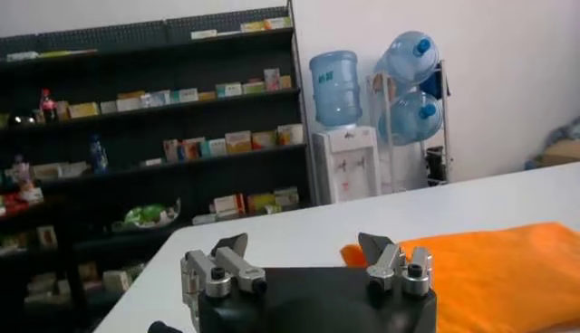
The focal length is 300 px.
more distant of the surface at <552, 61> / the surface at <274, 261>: surface at <552, 61>
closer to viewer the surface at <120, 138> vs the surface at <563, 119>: surface at <120, 138>
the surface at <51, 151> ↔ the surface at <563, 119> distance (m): 3.35
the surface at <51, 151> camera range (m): 1.76
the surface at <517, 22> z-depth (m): 1.93
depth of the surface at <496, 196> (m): 0.57
